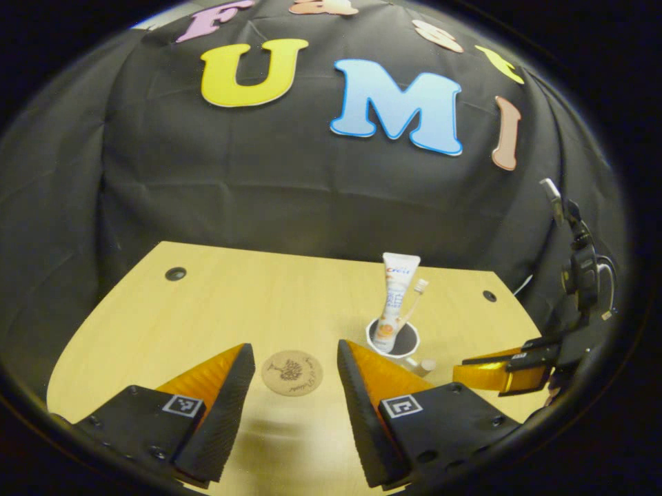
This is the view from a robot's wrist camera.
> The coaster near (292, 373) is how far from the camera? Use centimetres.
Close to 28.5 cm.
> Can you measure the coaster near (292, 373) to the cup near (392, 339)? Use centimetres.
Close to 16.3 cm.
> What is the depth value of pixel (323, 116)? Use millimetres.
It's about 519 mm away.
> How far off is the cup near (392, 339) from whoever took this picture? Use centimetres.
Approximately 26.6 cm.
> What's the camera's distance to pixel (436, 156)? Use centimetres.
56.7 cm from the camera.
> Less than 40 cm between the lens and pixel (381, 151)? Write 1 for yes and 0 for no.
0
